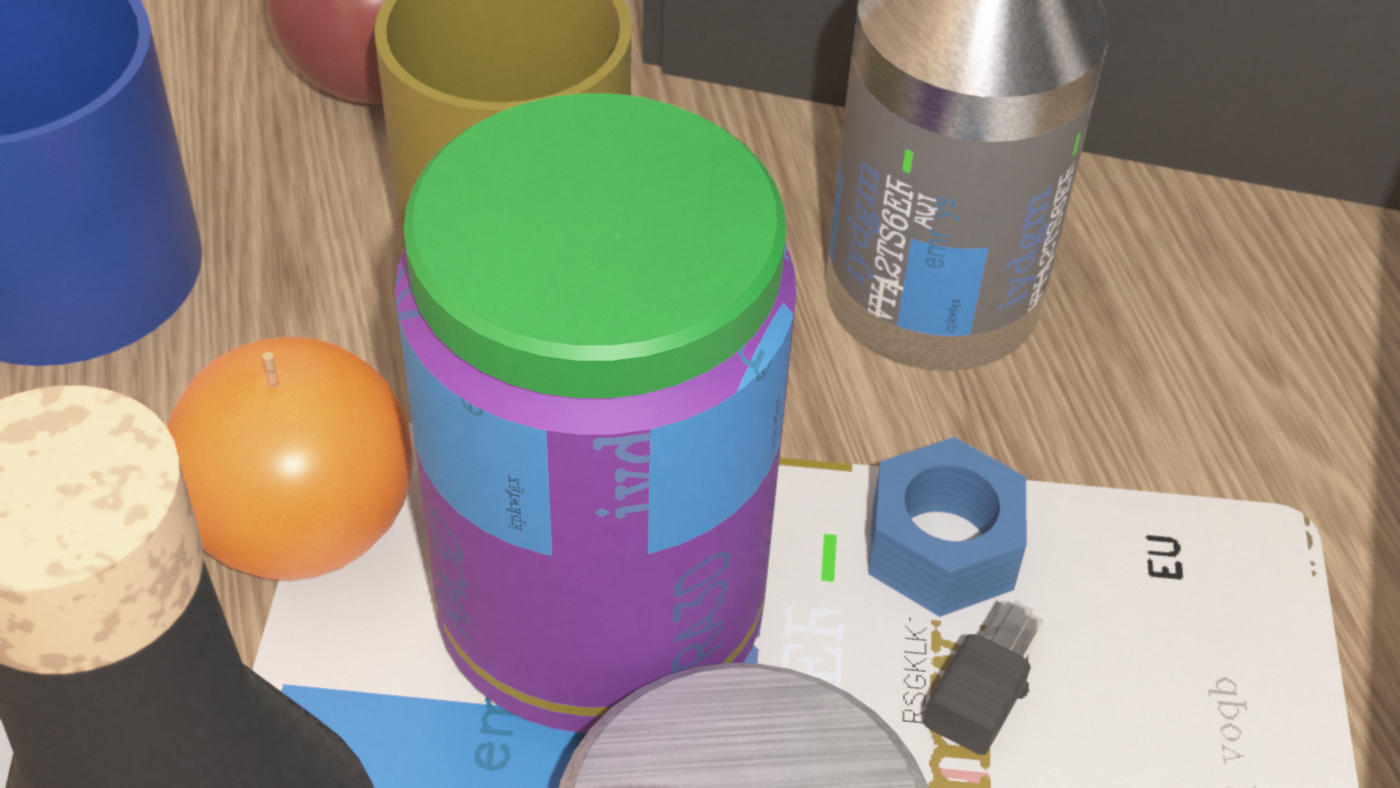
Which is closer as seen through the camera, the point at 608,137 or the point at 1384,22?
the point at 608,137

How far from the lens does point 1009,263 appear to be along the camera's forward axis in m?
0.514

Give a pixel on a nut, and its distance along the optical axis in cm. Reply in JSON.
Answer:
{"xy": [964, 496], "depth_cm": 50.2}

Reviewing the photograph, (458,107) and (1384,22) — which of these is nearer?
(458,107)

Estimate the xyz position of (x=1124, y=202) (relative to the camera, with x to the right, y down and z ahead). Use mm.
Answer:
(134, -60, 592)

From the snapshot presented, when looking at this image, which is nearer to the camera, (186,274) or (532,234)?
(532,234)

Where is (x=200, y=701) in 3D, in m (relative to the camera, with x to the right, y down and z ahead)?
(-0.064, 0.039, 0.239)

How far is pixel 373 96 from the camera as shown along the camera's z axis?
0.588 metres

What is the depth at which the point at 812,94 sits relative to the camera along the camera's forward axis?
0.617 meters

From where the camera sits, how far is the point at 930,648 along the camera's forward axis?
48.1cm

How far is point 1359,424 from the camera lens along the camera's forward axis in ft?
1.756

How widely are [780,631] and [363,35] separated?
225 millimetres

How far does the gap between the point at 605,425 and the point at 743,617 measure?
0.324ft

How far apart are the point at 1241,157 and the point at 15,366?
0.377 m

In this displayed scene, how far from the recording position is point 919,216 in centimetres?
50.1

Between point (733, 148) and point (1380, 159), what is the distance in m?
0.277

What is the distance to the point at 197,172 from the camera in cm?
58.8

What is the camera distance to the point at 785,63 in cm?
61.0

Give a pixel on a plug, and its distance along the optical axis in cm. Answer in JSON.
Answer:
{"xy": [984, 679], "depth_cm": 46.0}
